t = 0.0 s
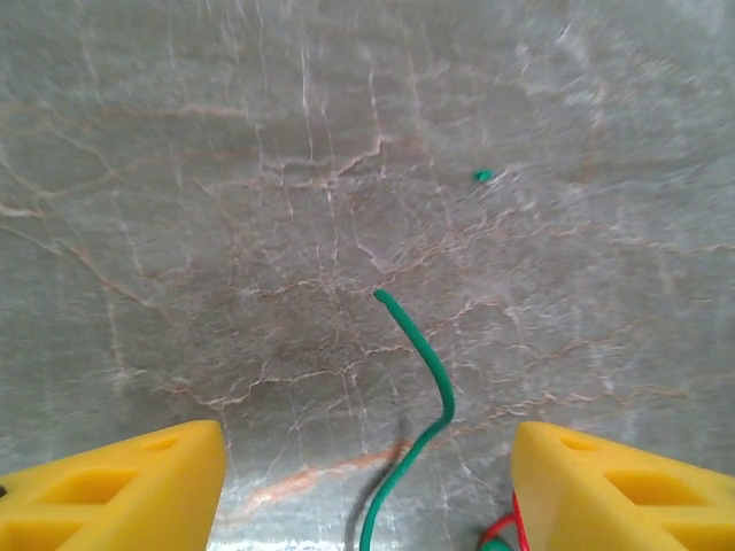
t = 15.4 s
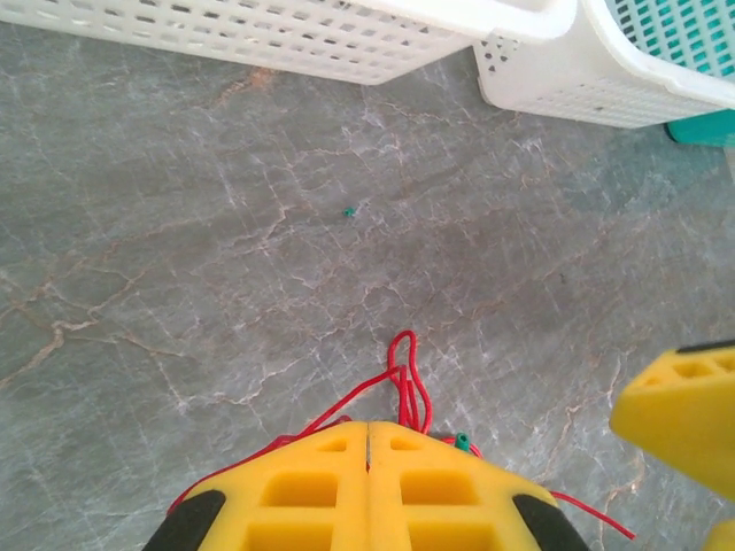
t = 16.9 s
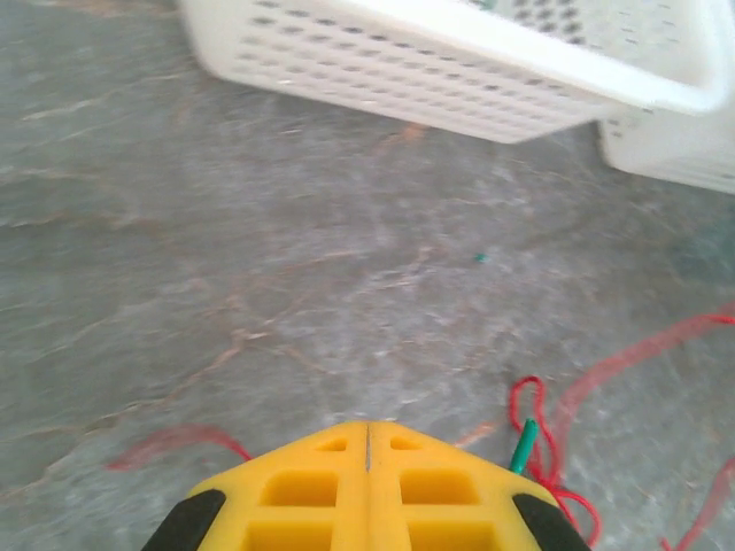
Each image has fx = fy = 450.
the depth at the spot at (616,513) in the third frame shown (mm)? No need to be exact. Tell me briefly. Depth: 251 mm.
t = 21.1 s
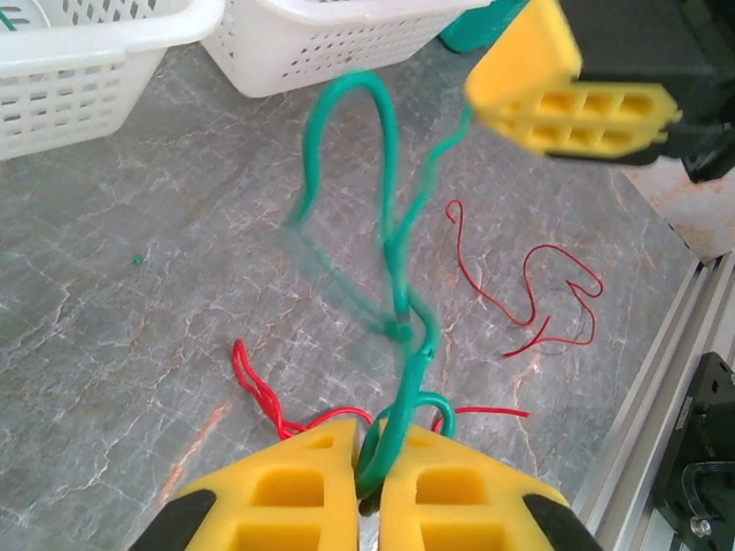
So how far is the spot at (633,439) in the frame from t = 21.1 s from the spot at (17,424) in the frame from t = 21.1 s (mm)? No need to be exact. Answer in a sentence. That's roughly 398 mm.
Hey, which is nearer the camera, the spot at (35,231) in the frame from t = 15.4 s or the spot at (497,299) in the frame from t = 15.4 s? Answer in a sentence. The spot at (35,231) in the frame from t = 15.4 s is closest.
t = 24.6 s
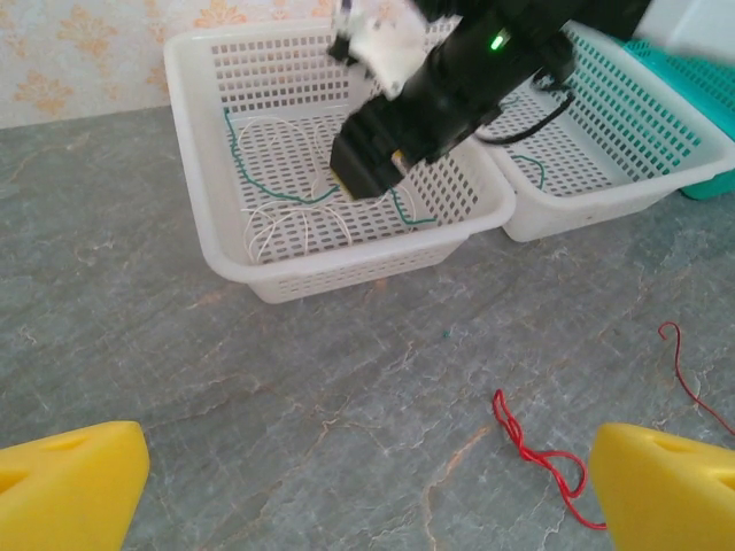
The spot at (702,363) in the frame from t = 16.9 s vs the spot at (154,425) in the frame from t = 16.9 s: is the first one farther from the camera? yes
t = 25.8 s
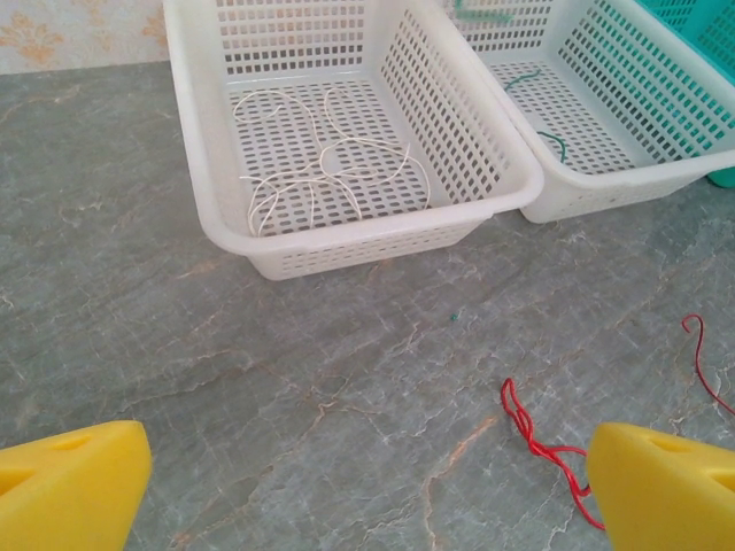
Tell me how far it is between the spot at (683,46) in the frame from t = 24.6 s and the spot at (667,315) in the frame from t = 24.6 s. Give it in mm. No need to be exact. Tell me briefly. Best guess: 335 mm.
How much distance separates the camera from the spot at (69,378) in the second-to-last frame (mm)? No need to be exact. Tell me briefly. Close to 370 mm.
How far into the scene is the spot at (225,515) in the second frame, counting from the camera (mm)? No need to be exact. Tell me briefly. Around 59 mm.
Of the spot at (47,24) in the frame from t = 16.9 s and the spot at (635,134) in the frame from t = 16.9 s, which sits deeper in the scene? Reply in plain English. Farther: the spot at (635,134) in the frame from t = 16.9 s
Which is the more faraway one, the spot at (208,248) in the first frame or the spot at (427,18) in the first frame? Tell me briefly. Probably the spot at (427,18) in the first frame.
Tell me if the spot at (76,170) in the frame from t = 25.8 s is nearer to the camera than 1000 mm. yes
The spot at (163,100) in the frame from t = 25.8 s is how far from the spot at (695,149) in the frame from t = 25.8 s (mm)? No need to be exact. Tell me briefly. Estimated: 588 mm.
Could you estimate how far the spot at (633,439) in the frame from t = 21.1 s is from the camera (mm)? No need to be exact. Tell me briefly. About 350 mm.
